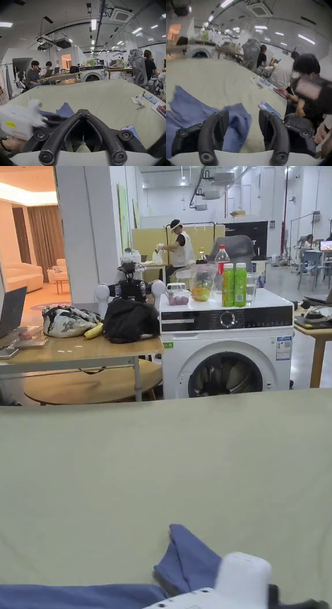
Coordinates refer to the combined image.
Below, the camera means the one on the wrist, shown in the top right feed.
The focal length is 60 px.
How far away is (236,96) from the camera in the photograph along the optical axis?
32.6 cm

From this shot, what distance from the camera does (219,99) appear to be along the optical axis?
0.842 feet

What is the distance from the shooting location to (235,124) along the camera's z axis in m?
0.18

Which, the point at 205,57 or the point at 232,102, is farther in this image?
the point at 205,57

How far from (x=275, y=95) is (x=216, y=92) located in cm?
47.6

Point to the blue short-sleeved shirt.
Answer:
(186, 114)

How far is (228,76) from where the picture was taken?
49.5cm

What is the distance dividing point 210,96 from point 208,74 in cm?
23.5

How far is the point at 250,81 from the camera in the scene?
566mm

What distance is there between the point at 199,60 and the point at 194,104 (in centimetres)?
70.5

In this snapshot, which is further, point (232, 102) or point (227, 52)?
point (227, 52)

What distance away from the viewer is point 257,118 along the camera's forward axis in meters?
0.25

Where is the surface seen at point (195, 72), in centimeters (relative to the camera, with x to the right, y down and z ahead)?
(-40.0, -7.7, 33.9)

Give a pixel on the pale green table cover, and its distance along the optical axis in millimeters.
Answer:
(211, 76), 394 millimeters

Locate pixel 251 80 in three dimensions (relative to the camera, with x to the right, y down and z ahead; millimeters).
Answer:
(30, -27, 611)

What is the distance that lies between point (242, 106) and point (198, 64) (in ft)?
2.02

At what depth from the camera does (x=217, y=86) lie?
332mm

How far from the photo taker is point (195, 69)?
38.4cm

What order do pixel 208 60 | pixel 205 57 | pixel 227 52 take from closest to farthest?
pixel 208 60
pixel 205 57
pixel 227 52
